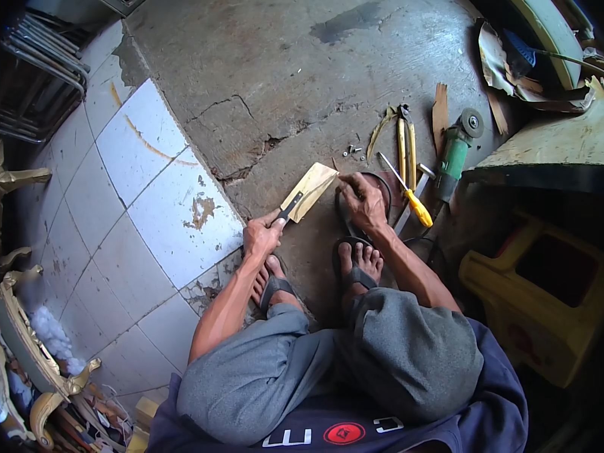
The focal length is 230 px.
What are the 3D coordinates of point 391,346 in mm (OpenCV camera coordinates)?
(94, 124, 206)

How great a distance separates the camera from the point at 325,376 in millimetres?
332

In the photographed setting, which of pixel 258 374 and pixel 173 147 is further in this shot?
pixel 173 147

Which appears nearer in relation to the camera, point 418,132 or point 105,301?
point 418,132

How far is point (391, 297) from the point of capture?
27.4 cm

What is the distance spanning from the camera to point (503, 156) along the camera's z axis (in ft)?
1.27

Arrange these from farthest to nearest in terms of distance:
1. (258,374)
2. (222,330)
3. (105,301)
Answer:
1. (105,301)
2. (222,330)
3. (258,374)

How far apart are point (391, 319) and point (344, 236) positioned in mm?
346

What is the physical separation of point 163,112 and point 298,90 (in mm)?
374

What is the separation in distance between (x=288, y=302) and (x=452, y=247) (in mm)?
480

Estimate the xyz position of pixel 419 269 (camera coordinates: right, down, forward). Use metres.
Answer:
(0.212, 0.077, 0.373)

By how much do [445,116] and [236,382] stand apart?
714 millimetres

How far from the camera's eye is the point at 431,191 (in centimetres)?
52.7

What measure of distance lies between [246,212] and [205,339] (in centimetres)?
32.2

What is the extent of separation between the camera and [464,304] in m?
0.56

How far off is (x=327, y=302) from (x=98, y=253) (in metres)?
0.80

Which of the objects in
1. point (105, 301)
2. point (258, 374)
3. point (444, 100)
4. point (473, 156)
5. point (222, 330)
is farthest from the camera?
point (105, 301)

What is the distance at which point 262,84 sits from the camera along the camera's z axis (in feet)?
1.63

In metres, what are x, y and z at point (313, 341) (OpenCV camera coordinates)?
(0.024, 0.234, 0.431)

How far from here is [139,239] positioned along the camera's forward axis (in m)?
0.57

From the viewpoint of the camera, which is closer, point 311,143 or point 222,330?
point 222,330

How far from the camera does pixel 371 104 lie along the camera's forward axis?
500 mm

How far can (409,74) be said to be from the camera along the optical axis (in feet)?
1.56
